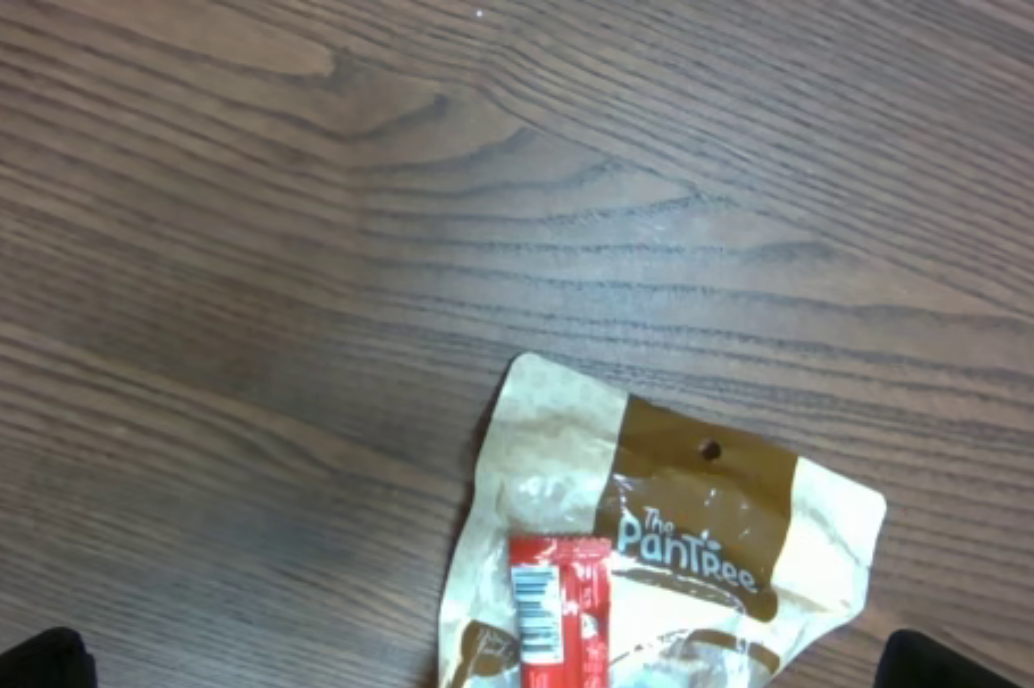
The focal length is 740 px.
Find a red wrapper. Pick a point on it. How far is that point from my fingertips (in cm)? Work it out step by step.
Where the fingertips would meet: at (465, 672), depth ≈ 9.5 cm
Red wrapper: at (557, 564), depth ≈ 24.4 cm
Forward = object depth - fingertip depth = 24.4 - 9.5 = 14.9 cm
Right of the fingertips ≈ 2.9 cm
Down from the fingertips ≈ 1.7 cm
Straight-line distance = √(forward² + right² + down²) = √(14.9² + 2.9² + 1.7²) = 15.3 cm
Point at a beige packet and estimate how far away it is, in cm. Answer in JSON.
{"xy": [739, 525], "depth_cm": 25.8}
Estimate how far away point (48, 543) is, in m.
0.265
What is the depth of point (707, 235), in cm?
26.1
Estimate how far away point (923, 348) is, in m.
0.272
